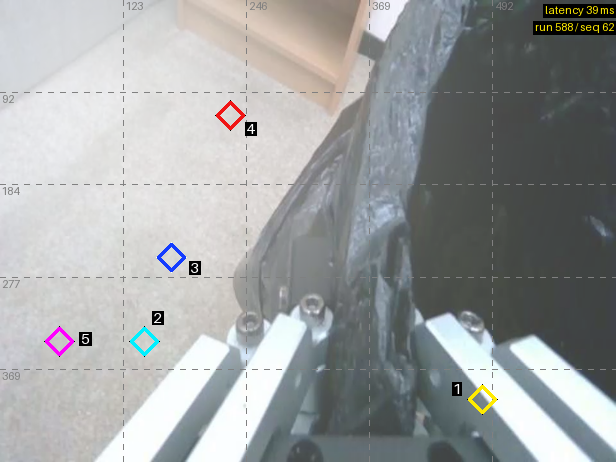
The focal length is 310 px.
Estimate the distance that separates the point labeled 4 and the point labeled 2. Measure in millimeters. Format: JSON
{"result_mm": 357}
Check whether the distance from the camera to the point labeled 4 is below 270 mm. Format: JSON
{"result": false}
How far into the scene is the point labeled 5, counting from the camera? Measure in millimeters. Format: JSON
{"result_mm": 334}
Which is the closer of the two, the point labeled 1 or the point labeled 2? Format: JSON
{"result": "point labeled 1"}
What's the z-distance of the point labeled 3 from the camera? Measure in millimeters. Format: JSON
{"result_mm": 420}
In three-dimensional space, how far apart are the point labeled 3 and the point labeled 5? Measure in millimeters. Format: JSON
{"result_mm": 135}
